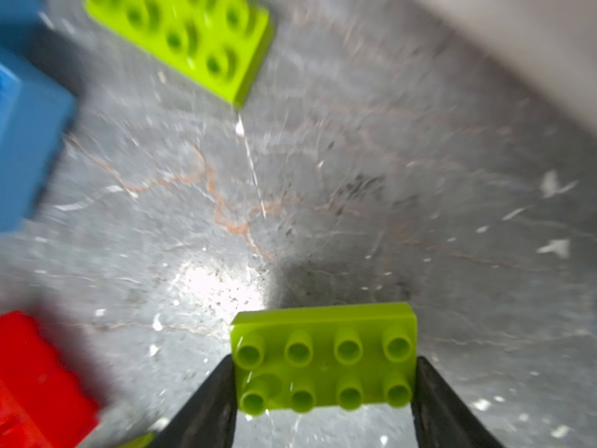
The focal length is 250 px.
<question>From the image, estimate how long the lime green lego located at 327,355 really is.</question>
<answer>~5.8 centimetres</answer>
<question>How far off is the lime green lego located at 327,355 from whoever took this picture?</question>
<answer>~8.4 centimetres</answer>
